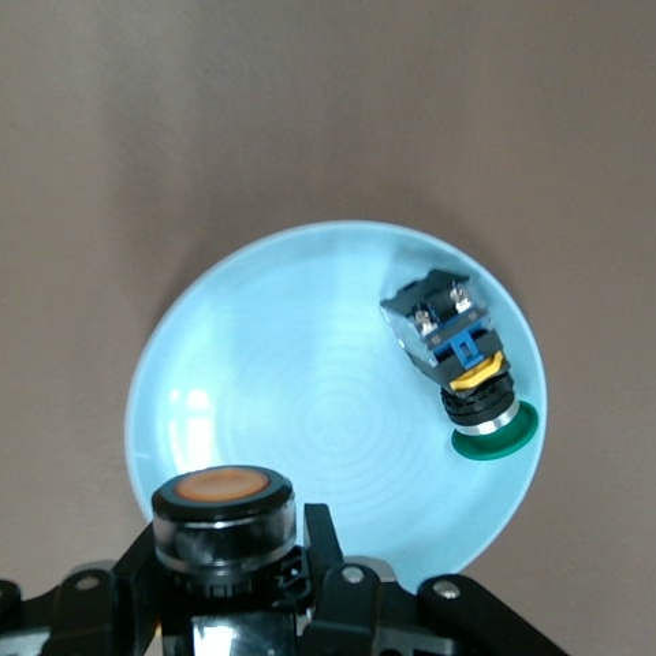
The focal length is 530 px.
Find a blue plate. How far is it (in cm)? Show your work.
Location: (276, 368)
Edge pixels: (150, 338), (542, 445)
Size in pixels = √((542 − 150)² + (445 − 338)²) = 406 px
Actual size ≈ 17.7 cm
Depth = focal length × actual size ÷ size in pixels = 530 × 17.7 ÷ 406 = 23.1 cm
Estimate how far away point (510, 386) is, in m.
0.21
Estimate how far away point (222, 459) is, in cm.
24.1
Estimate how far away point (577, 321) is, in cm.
24.5
